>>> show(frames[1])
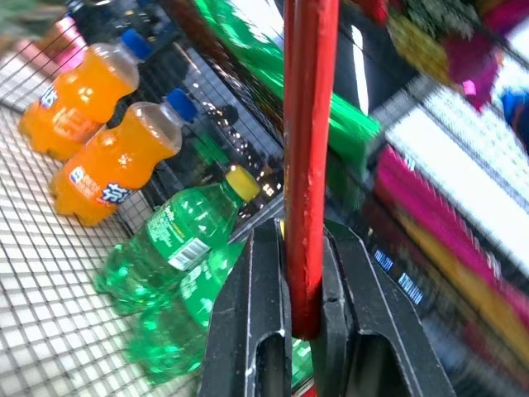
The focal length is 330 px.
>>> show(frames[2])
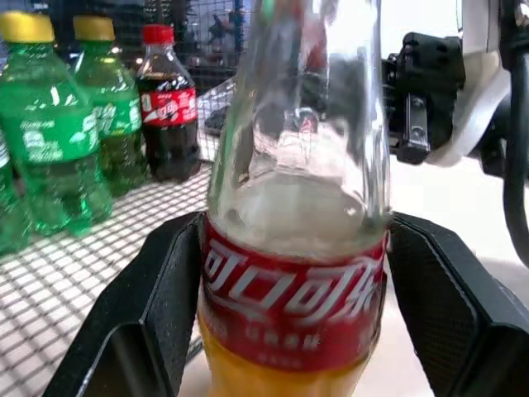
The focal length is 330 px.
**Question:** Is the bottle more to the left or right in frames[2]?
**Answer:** left

